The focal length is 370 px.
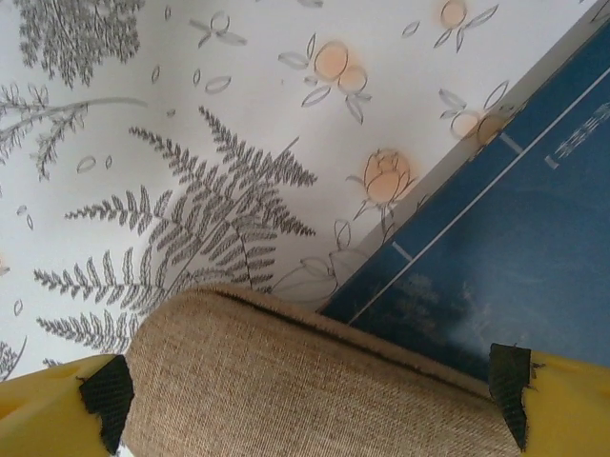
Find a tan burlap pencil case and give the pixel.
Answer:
[305,381]

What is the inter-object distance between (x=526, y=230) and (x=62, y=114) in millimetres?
172

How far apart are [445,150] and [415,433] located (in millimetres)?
90

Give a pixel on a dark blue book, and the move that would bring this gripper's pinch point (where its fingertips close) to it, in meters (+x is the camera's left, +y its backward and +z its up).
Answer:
(515, 257), offset (-0.067, -0.029, 0.026)

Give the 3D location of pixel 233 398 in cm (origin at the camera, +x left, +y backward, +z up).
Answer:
(2.0, -10.0, -4.6)

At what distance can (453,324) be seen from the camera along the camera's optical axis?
12.6 cm

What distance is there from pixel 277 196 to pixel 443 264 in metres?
0.06

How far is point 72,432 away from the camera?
0.236 feet

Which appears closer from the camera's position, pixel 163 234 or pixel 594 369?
pixel 594 369

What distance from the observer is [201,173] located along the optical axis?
138mm

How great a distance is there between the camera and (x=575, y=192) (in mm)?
118

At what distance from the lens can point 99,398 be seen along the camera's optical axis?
81mm

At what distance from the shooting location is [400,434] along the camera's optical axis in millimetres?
99

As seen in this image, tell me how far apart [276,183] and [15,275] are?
0.12 m

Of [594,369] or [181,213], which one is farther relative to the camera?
[181,213]

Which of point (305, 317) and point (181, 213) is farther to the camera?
point (181, 213)

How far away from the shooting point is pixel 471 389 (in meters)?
0.11

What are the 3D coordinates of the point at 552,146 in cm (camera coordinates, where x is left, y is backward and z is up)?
(-7.8, -11.8, 2.6)

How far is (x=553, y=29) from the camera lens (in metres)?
0.12
